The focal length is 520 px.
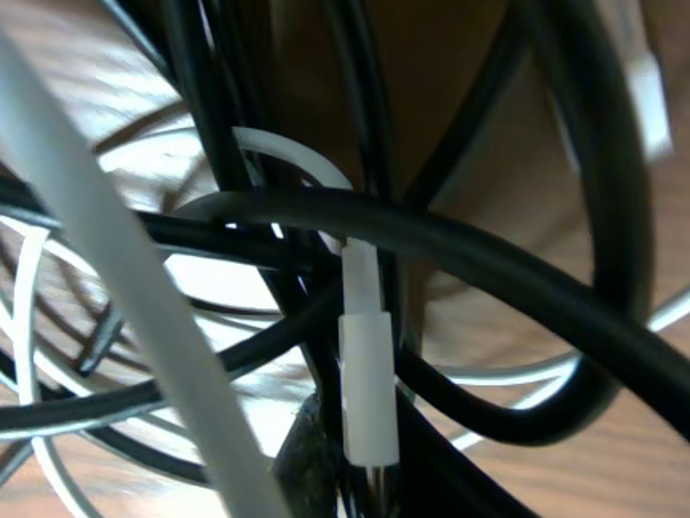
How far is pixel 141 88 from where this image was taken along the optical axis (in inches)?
3.12

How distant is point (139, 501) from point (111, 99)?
4.49 inches

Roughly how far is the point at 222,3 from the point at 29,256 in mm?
58

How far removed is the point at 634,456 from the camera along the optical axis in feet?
0.430

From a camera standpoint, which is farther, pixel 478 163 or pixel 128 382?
pixel 128 382

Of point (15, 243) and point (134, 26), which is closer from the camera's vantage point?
point (134, 26)

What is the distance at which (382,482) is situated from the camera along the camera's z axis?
0.228 feet

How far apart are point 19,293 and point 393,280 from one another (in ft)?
0.235

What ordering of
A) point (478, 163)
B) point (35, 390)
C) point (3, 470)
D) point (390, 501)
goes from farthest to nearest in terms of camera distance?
point (3, 470), point (35, 390), point (478, 163), point (390, 501)

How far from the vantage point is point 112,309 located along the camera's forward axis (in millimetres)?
103

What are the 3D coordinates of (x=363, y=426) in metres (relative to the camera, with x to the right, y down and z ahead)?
(0.003, 0.024, 0.076)

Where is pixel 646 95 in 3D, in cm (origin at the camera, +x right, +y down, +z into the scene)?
(4.6, -2.5, 7.8)

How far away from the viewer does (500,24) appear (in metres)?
0.070

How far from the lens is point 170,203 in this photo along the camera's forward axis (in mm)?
91

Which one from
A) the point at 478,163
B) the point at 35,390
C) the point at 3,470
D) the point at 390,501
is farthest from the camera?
the point at 3,470

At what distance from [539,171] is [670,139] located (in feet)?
0.067

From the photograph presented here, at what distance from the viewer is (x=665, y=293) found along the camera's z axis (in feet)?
0.331

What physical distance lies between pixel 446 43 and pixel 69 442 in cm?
12.6

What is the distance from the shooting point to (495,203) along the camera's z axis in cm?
8.9

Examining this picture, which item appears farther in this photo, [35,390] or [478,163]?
[35,390]

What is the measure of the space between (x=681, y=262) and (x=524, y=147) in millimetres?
41

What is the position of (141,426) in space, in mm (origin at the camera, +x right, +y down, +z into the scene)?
(-49, 40, 125)

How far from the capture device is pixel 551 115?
3.18 inches
